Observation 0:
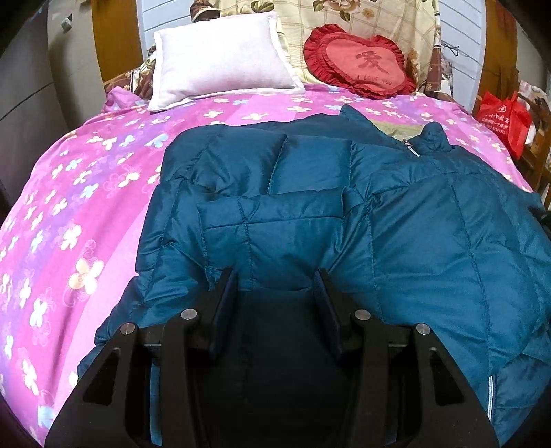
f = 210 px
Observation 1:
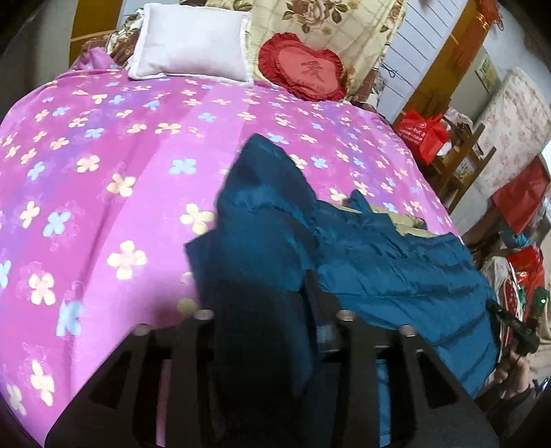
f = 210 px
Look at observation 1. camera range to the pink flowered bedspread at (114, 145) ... 24 cm
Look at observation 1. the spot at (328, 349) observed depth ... 6 cm
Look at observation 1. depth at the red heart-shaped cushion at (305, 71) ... 75 cm
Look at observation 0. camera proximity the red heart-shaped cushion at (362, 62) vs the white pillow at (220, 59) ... the white pillow
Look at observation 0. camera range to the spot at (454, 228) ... 11 cm
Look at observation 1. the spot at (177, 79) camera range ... 45 cm
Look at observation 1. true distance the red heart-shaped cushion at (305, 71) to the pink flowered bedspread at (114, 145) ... 85 cm
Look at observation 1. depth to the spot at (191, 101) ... 39 cm
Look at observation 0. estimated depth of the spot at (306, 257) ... 13 cm
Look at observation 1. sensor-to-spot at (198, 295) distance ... 17 cm
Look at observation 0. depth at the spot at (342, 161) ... 16 cm
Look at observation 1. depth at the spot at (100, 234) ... 16 cm
